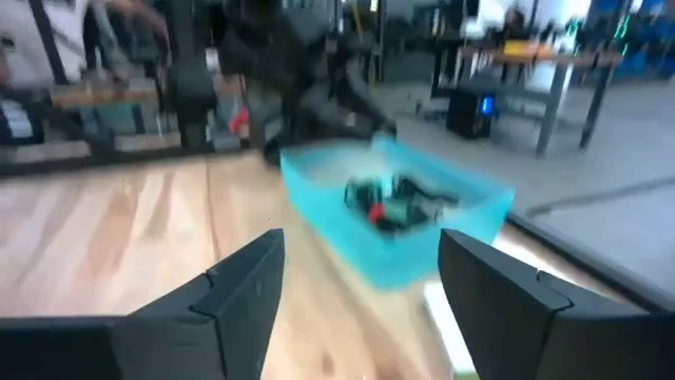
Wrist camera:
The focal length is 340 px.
Input: From where the camera stands, is the surface at (538, 91) or the surface at (432, 288) closer? Return JSON.
Output: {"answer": "surface at (432, 288)"}
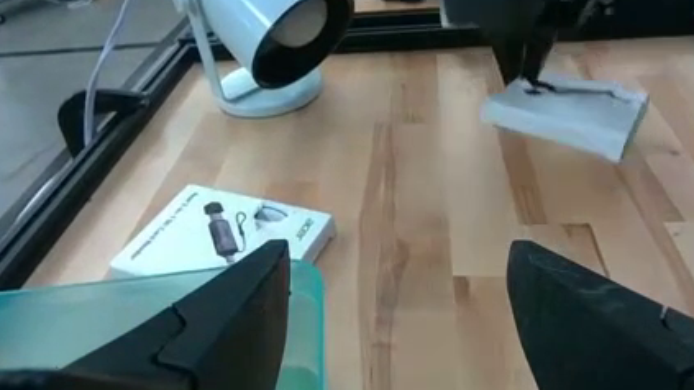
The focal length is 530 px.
Input: From where the camera stands, is the surface at (53, 2) or the surface at (28, 249) closer? Return JSON.
Output: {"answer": "surface at (28, 249)"}
